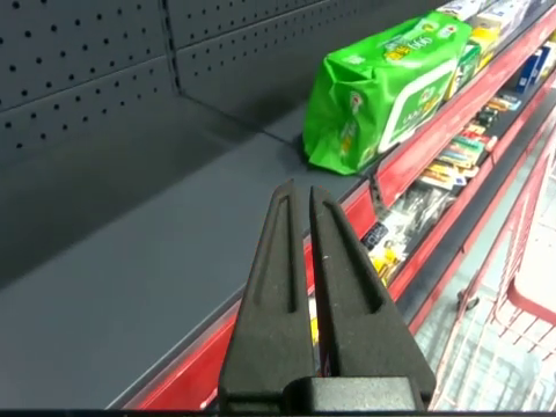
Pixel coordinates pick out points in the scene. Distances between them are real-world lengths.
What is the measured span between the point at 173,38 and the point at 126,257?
33.8cm

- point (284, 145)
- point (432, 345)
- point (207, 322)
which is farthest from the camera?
point (432, 345)

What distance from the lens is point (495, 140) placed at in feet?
3.83

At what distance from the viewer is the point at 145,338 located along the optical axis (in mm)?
258

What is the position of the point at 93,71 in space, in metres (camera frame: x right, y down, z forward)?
(-0.221, -0.164, 0.459)

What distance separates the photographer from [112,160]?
431 mm

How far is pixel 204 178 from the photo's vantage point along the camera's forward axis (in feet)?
1.28

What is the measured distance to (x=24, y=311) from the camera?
0.28 m

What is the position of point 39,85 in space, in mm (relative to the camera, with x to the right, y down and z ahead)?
(-263, -136, 422)

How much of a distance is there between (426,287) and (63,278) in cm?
114.3

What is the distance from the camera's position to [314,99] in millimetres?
351

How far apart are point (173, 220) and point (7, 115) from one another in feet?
0.77

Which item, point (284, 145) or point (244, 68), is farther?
point (244, 68)

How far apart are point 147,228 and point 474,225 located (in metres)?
1.37

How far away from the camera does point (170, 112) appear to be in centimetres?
51.2

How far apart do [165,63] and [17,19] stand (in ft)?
0.57

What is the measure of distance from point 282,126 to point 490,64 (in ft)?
1.27

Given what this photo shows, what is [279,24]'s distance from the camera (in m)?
0.66

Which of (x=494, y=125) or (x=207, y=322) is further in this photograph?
(x=494, y=125)

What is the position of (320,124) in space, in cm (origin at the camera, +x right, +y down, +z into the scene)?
(4.0, -8.0, 36.9)

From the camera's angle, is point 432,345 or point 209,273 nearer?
point 209,273

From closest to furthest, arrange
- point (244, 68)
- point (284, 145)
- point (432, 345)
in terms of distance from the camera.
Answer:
point (284, 145) < point (244, 68) < point (432, 345)

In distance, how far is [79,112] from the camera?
0.46 meters
